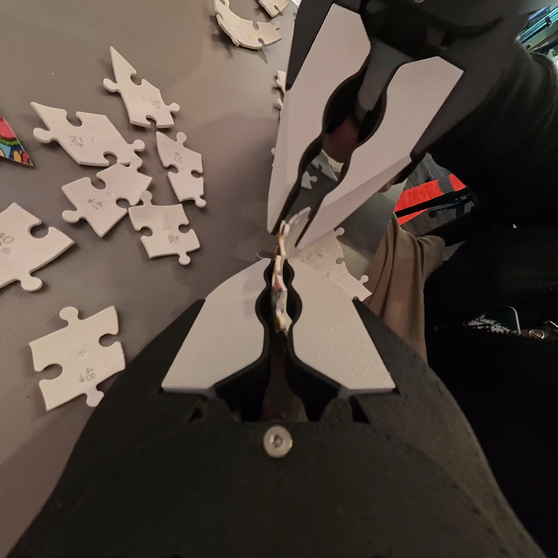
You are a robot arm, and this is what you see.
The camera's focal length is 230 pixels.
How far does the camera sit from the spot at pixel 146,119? About 13.0 centimetres from the camera.
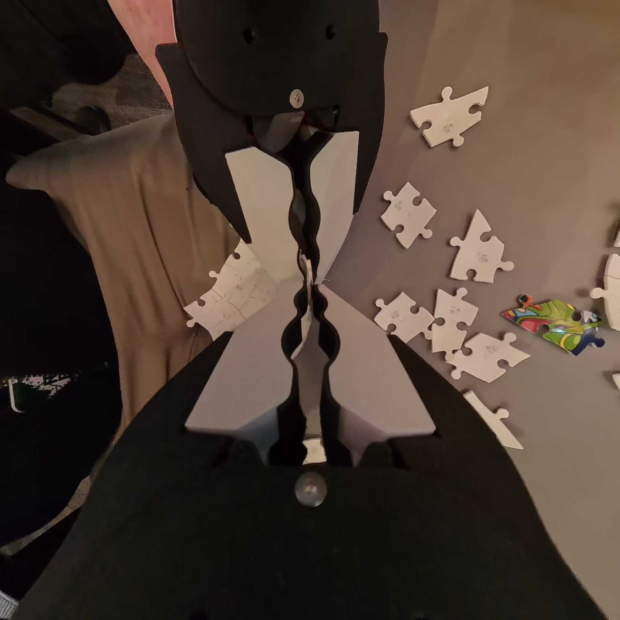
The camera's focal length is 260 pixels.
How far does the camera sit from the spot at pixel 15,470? About 20.6 centimetres from the camera.
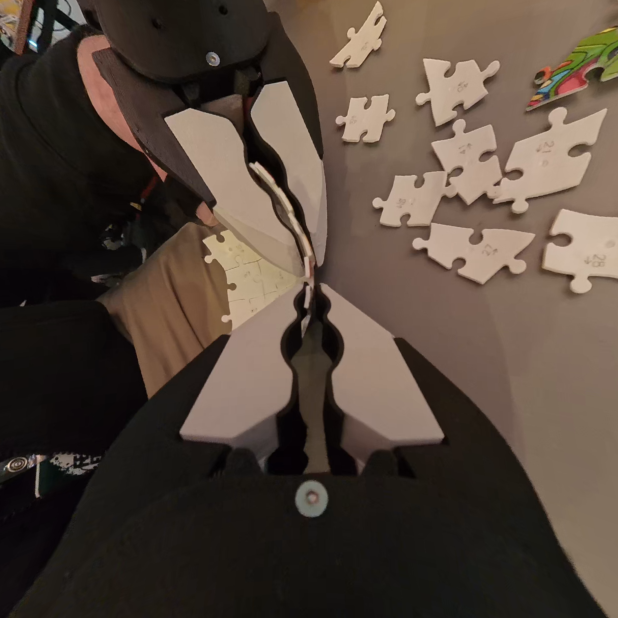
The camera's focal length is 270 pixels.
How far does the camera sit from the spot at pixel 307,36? About 21.1 centimetres from the camera.
